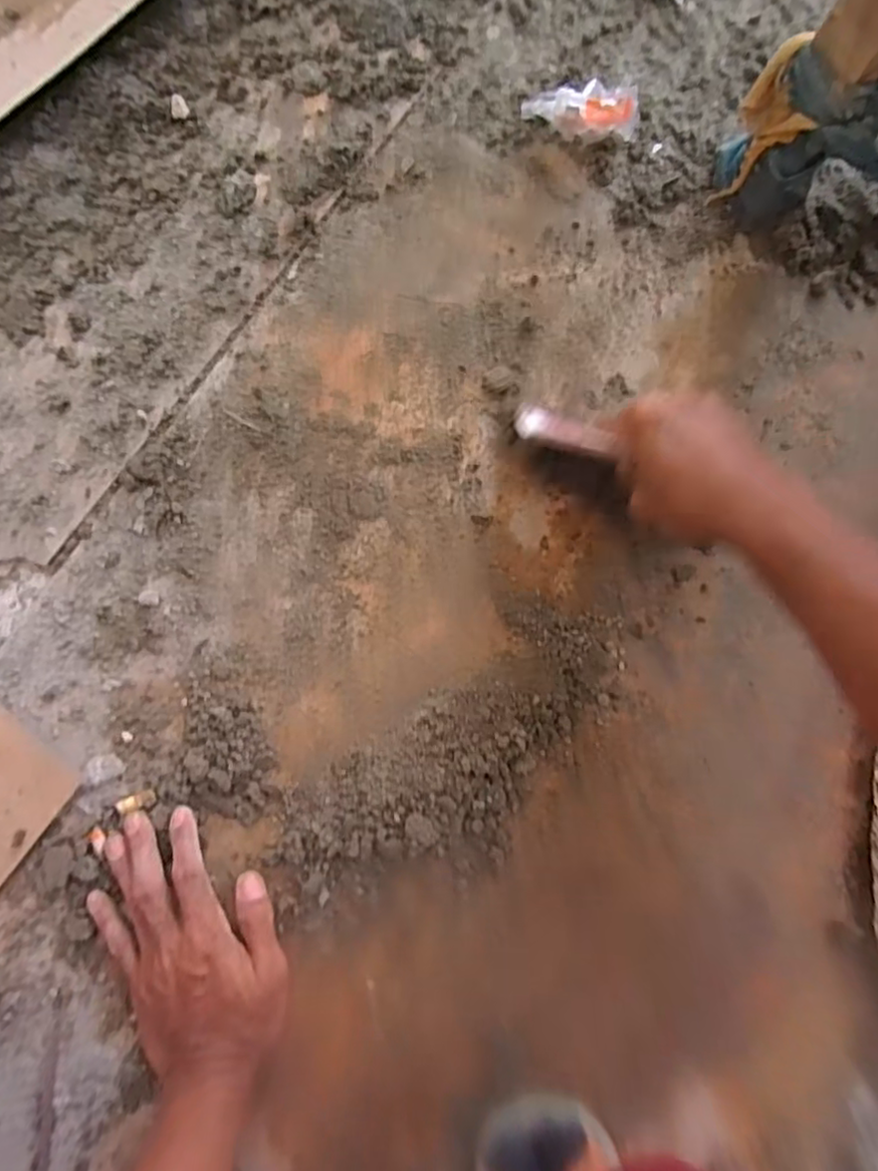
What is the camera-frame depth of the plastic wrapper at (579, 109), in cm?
59.2
